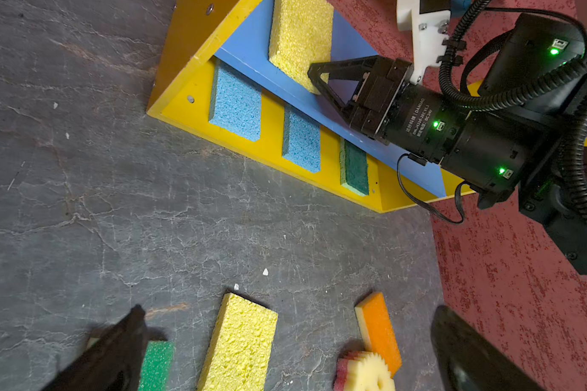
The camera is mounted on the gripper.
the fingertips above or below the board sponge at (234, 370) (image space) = Above.
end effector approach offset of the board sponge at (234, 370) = 11.6 centimetres.
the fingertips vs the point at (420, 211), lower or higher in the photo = Lower.
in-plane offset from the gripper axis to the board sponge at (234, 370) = 5.5 centimetres to the left, 23.0 centimetres down.
